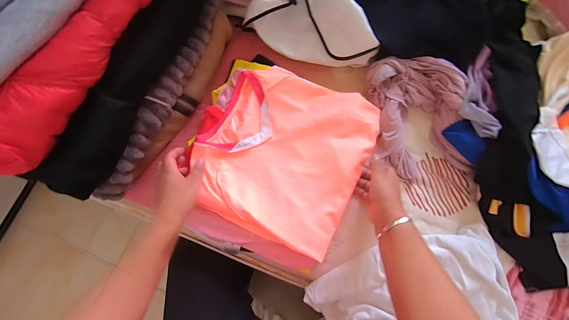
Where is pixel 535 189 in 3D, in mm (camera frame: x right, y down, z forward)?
(460, 54, 438)

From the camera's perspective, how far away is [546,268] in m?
0.460

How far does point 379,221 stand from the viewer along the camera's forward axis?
391mm

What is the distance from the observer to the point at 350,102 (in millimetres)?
482

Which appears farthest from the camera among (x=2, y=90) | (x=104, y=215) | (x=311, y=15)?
(x=104, y=215)

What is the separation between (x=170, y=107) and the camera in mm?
475

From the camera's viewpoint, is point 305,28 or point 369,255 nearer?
point 369,255

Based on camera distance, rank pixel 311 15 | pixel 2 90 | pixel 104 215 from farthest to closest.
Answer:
pixel 104 215 → pixel 311 15 → pixel 2 90

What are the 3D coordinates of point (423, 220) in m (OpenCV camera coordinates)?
(0.283, 0.124, 0.486)

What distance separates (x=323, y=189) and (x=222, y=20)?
1.361ft

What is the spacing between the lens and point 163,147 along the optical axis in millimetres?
525

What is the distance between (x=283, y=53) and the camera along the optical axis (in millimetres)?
552

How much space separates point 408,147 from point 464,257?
0.237m

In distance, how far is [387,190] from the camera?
0.403 metres

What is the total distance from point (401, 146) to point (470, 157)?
0.440 feet

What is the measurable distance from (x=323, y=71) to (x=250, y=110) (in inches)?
8.11

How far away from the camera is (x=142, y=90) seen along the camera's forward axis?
16.23 inches

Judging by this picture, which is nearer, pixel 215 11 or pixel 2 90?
pixel 2 90

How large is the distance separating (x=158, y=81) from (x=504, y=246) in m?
0.743

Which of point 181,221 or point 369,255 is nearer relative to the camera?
point 181,221

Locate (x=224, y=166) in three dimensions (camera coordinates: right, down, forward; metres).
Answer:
(-0.119, 0.014, 0.471)

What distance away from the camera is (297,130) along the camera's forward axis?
1.620ft

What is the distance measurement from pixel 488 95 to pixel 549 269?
355 mm
